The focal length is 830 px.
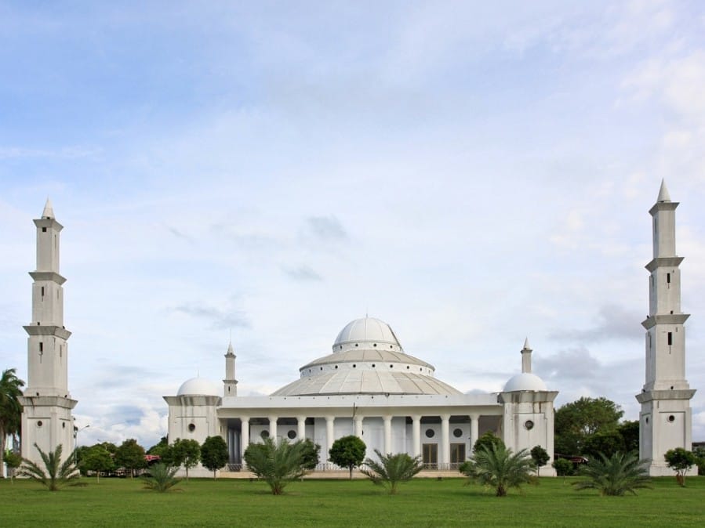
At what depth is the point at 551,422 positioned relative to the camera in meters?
63.8

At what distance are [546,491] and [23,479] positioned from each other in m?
31.9

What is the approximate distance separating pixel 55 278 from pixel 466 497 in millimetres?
36312

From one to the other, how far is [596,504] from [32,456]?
40.9 meters

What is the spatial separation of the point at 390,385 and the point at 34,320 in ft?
98.6

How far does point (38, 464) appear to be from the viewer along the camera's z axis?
55.8 m

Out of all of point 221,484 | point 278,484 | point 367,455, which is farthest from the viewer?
point 367,455

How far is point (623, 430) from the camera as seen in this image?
63415 mm

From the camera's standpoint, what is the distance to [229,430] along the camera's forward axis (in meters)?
76.1

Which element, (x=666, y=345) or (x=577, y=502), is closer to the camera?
(x=577, y=502)

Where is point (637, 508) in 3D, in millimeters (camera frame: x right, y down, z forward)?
(8940, 7673, 26207)

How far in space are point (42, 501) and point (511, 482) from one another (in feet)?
57.3

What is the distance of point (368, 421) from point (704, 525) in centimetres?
4943

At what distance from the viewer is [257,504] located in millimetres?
28623

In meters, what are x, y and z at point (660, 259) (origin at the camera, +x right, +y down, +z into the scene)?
(20.80, -0.29, 56.32)

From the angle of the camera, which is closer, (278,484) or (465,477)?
(278,484)

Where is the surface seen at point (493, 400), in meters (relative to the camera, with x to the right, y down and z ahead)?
(11.19, 10.85, 66.13)

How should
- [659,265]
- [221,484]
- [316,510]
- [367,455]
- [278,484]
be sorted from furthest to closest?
[367,455] → [659,265] → [221,484] → [278,484] → [316,510]

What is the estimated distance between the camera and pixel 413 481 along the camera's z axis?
50.6 m

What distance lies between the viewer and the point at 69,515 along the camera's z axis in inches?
946

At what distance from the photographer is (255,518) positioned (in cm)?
2300

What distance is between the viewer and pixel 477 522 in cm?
2195
